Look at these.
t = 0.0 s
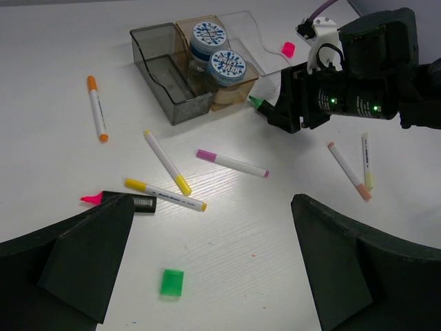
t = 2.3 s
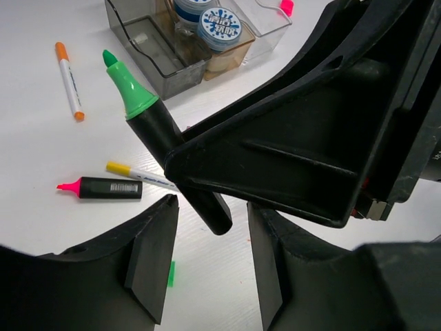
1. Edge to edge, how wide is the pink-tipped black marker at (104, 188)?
0.025 meters.
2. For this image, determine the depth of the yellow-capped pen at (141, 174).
0.352 meters.
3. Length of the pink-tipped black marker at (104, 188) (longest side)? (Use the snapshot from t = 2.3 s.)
0.098 meters.
